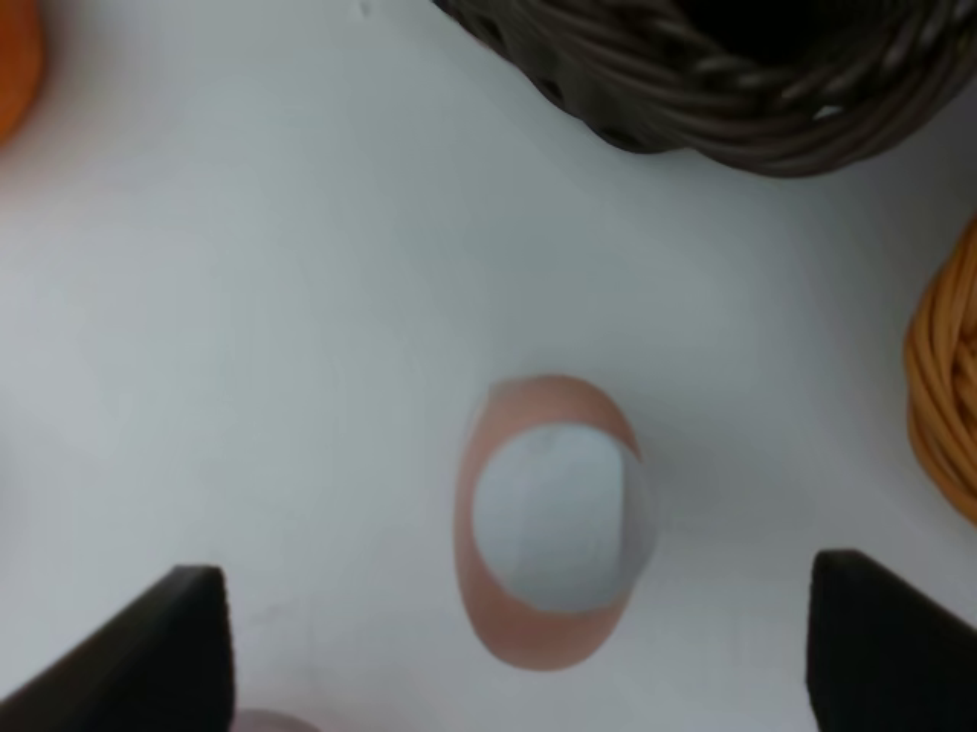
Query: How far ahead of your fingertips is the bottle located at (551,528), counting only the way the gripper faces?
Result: 0.033 meters
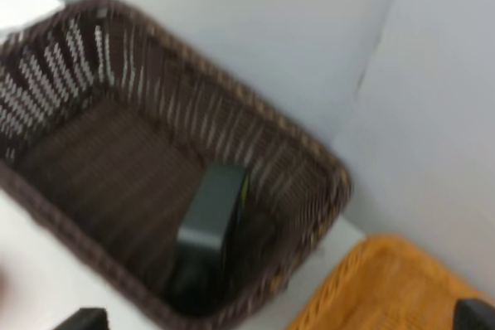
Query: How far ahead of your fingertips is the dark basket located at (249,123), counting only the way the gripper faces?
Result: 0.344 meters
